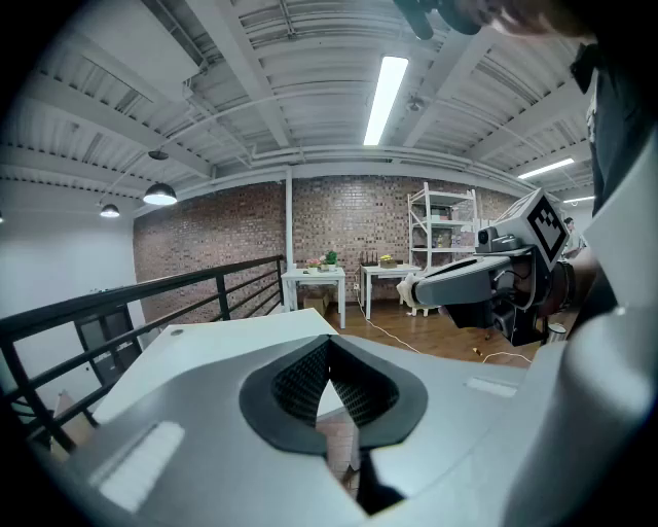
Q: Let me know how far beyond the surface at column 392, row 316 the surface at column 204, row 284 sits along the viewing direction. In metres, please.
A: The gap is 0.45 m.
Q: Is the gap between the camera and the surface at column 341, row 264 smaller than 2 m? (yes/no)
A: no
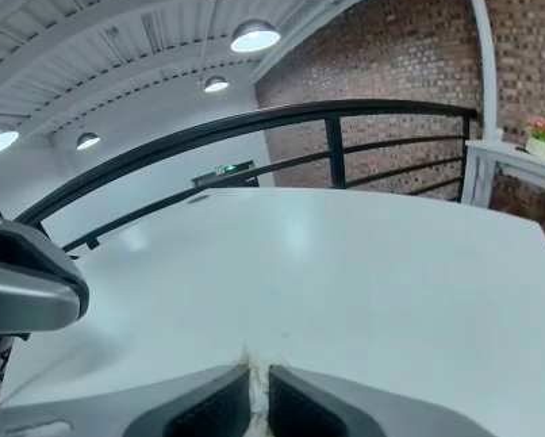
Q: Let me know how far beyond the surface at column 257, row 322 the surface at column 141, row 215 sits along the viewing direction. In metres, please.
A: The gap is 0.62 m.
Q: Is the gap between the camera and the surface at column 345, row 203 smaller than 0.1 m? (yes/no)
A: no
